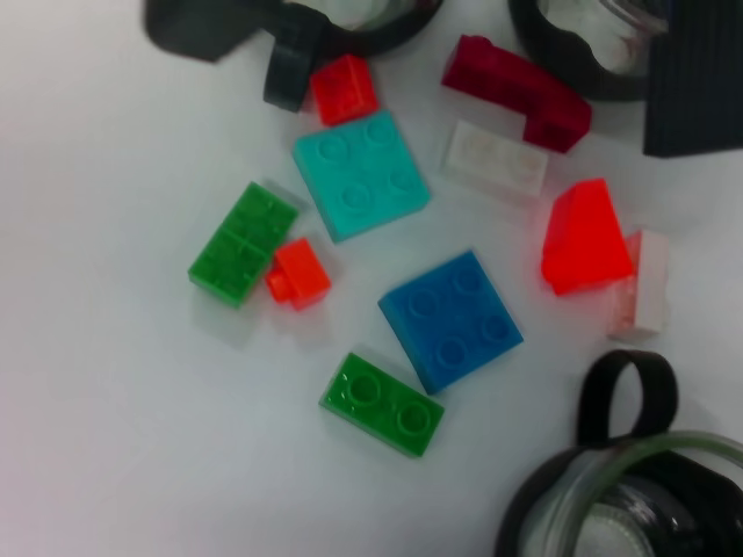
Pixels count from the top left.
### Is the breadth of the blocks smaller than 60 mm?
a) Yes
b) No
a) Yes

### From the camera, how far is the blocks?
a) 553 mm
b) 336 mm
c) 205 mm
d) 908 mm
c) 205 mm

